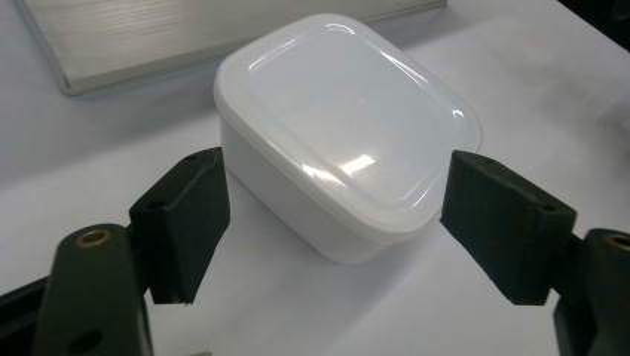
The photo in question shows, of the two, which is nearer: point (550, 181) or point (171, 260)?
point (171, 260)

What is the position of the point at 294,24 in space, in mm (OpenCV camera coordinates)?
(-11, -87, 181)

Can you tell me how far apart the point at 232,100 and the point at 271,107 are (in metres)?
0.018

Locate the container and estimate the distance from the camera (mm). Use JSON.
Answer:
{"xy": [349, 140], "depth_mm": 149}

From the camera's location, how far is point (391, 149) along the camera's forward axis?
0.153 metres

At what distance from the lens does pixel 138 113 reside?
199mm

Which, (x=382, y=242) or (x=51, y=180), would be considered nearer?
(x=382, y=242)

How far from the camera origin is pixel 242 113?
14.3 centimetres

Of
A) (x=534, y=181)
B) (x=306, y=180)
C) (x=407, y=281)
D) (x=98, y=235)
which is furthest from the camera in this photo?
(x=534, y=181)

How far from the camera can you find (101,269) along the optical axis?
0.061m

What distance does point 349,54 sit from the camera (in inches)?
7.14

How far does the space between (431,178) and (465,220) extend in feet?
0.193

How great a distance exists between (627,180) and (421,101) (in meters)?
0.273

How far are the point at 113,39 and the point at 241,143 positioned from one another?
129 millimetres

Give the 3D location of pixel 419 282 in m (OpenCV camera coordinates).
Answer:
(0.062, 0.062, 0.192)

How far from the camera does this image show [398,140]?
158 mm

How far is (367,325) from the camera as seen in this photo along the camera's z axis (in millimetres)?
170

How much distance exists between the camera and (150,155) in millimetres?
187
